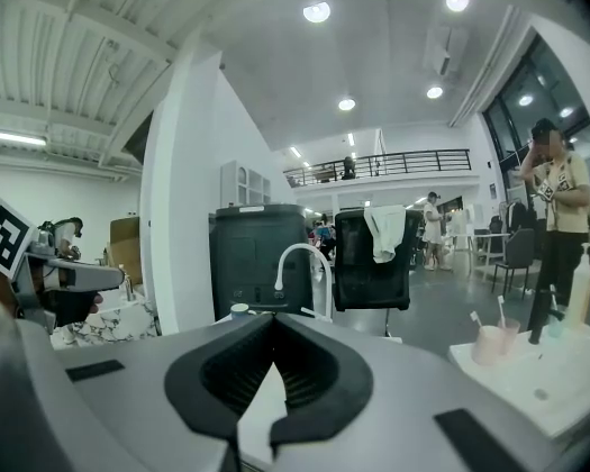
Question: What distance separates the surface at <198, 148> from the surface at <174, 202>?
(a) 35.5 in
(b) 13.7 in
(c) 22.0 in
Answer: b

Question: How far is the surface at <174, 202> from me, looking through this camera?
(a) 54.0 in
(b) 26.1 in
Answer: b

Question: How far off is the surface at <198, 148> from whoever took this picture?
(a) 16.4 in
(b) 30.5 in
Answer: b

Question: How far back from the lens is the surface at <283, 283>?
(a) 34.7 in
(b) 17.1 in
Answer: a

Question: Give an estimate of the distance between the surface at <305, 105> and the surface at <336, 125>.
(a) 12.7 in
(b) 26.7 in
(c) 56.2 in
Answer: c

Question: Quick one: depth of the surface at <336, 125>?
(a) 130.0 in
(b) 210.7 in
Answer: b

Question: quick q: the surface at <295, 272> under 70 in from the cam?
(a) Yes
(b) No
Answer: a

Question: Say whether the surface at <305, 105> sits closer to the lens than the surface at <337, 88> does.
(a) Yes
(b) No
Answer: b

